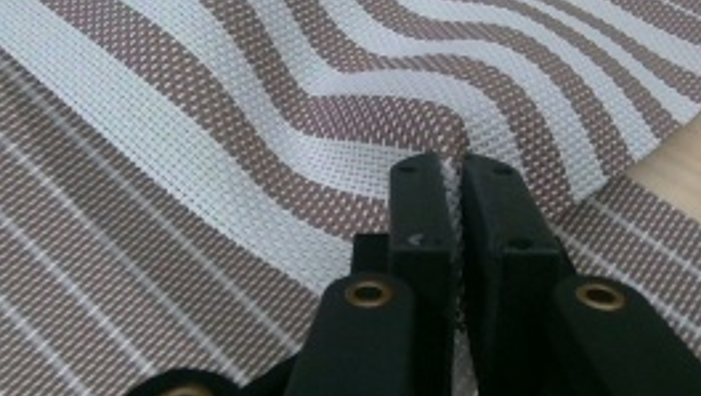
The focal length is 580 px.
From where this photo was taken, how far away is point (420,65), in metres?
0.157

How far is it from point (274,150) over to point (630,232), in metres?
0.094

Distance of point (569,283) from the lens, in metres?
0.071

